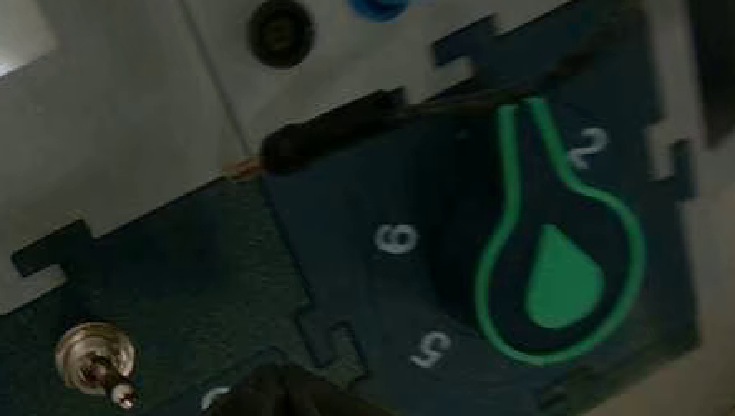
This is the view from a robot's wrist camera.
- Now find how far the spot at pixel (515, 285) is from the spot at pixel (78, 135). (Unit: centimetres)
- About 9.8 centimetres, straight-line.
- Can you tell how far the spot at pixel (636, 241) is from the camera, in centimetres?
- Maybe 17.4 centimetres.
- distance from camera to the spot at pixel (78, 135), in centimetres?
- Roughly 13.7 centimetres from the viewpoint.
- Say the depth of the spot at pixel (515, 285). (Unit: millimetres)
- About 164 millimetres from the camera.
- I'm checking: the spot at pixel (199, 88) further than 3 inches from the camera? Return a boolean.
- true
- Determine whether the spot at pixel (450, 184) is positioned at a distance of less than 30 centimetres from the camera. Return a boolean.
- true
